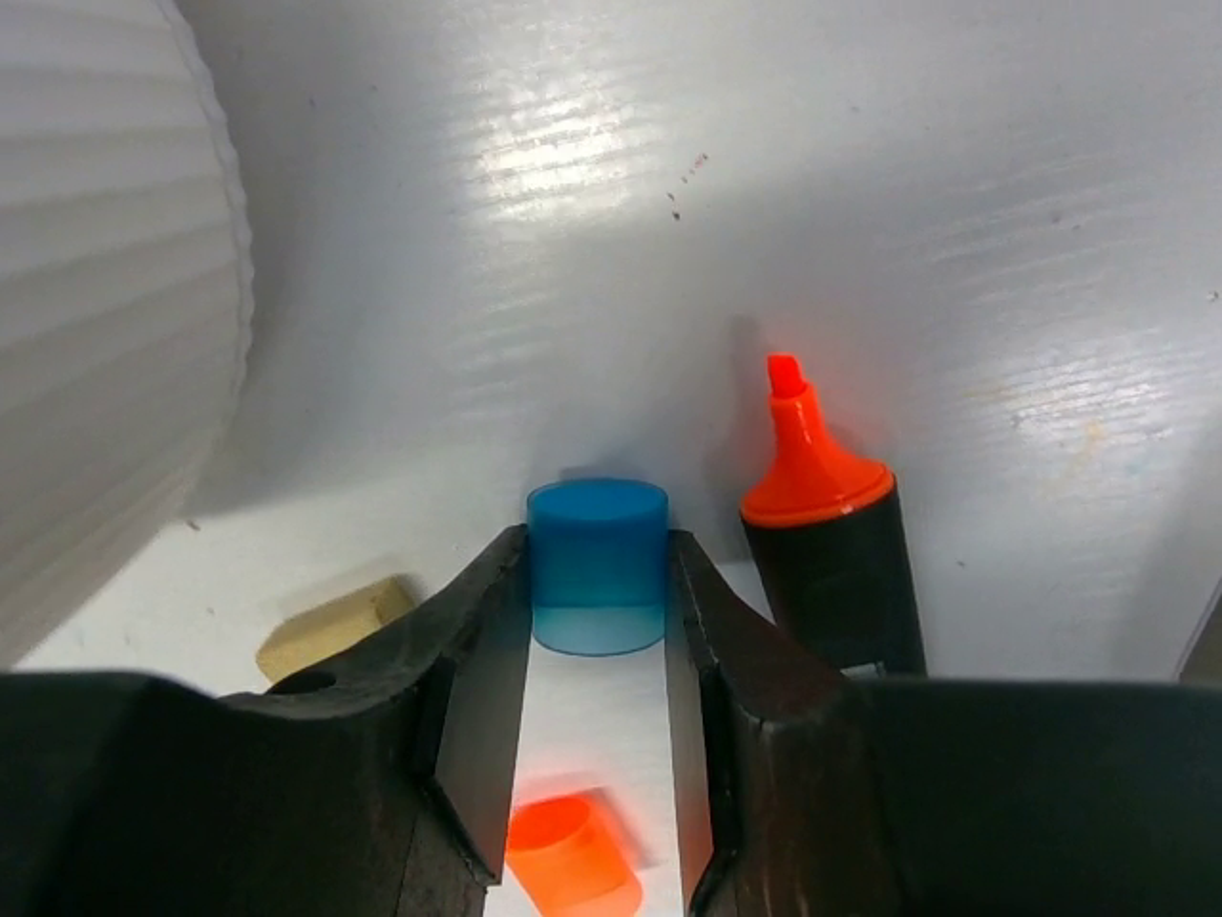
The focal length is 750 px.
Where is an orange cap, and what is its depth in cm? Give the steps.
Pixel: (568, 856)
Endpoints: (523, 887), (617, 840)
Size in pixels = sqrt((617 - 523)^2 + (887 - 840)^2) = 105 px
Physical size: about 2.6 cm
Depth = focal length * physical size / size in pixels = 750 * 2.6 / 105 = 18.6 cm
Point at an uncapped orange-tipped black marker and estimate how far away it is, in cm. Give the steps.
Pixel: (825, 524)
Endpoints: (744, 531), (901, 505)
Size in pixels = sqrt((901 - 744)^2 + (531 - 505)^2) = 159 px
Physical size: about 2.7 cm
Depth = focal length * physical size / size in pixels = 750 * 2.7 / 159 = 12.7 cm
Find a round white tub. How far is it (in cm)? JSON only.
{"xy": [115, 289], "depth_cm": 8.5}
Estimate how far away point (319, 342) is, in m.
0.14
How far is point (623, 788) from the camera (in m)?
0.18
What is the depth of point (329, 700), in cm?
6.7
